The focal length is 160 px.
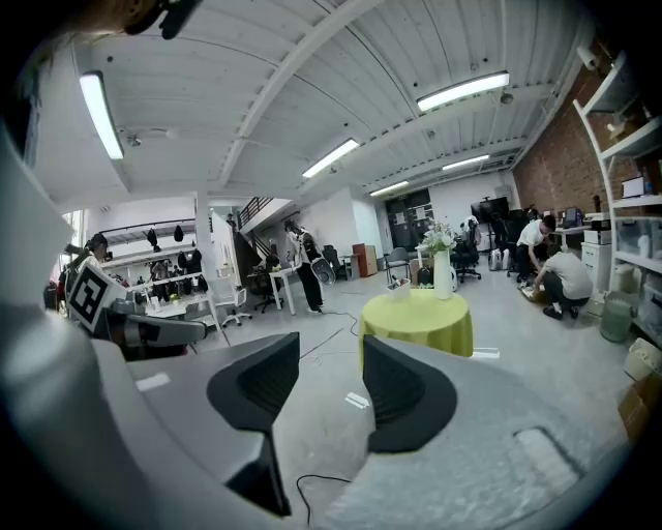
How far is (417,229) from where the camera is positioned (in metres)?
4.633

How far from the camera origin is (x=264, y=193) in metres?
3.465

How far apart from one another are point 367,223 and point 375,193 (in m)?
0.994

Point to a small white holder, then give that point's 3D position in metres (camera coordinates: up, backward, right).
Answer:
(398,293), at (-0.174, -0.784, 0.357)

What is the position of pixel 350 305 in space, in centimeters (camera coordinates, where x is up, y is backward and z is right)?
(-75.9, -256.2, 31.5)

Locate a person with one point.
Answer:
(564,281)

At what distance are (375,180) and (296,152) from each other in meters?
2.908

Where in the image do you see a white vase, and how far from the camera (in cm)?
(444, 274), 63.9 cm

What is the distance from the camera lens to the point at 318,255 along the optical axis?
2.416m

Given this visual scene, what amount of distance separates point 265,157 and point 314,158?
3.117 feet

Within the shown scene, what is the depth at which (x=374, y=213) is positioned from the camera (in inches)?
207.97

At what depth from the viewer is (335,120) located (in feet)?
6.061

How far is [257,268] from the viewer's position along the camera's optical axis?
3682 millimetres

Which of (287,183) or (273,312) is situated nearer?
(273,312)

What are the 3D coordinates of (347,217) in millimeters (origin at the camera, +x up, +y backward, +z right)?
(1303, -4650, 475)

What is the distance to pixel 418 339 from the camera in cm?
45.9

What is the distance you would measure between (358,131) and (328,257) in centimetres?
306.5

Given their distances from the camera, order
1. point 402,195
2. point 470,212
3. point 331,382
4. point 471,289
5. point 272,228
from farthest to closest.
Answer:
1. point 272,228
2. point 402,195
3. point 470,212
4. point 471,289
5. point 331,382

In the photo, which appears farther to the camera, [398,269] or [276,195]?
[398,269]

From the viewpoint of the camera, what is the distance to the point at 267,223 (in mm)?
6106
